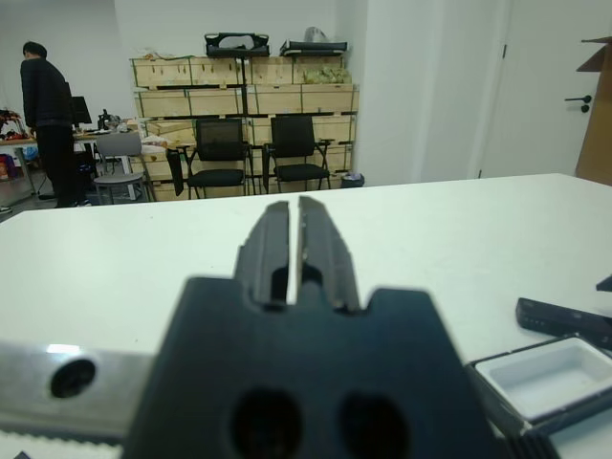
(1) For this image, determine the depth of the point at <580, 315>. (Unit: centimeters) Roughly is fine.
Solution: It's roughly 25 cm from the lens.
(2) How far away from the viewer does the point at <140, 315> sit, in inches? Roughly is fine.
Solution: The camera is 12 in from the point at <140, 315>.
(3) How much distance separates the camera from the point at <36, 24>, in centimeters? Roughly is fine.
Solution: 320 cm from the camera.
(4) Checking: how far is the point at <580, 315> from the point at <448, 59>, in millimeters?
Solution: My estimate is 3100 mm.
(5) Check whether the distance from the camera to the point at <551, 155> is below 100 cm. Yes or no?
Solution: No.
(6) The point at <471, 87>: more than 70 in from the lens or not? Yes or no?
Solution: Yes.
